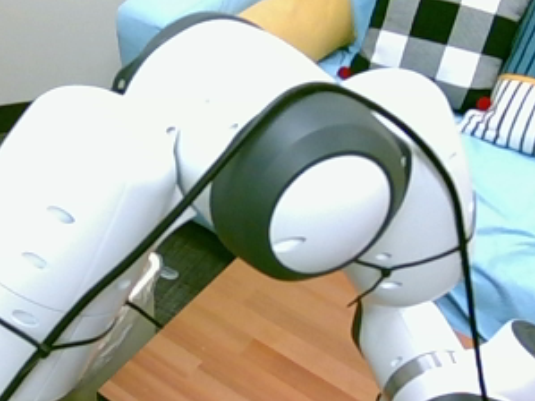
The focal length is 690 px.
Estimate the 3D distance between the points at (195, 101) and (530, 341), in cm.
44.9
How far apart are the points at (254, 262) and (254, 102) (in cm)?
8.2
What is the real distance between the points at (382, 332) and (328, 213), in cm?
39.8
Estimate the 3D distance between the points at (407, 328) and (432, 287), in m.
0.205
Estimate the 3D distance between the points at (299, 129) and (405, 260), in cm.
18.2
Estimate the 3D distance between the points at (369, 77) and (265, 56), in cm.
9.7
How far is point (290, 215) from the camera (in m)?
0.341
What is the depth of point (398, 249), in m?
0.470
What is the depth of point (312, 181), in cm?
33.5
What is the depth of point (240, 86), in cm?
36.5
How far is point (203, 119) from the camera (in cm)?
37.2
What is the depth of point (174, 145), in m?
0.396
